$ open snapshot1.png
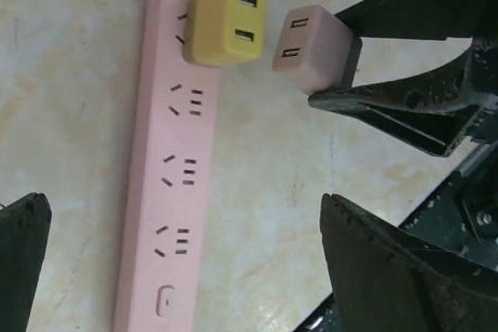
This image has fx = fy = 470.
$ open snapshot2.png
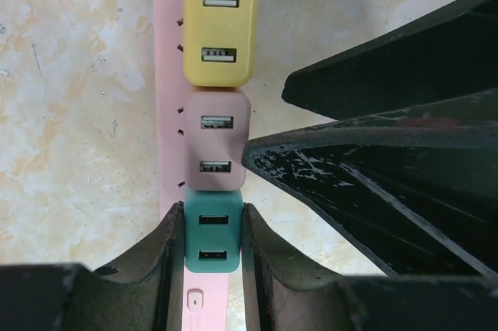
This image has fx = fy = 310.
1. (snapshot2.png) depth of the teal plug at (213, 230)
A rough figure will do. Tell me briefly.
That's 13 cm.
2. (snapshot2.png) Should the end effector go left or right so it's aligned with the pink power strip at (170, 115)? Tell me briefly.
For the pink power strip at (170, 115), it's left.
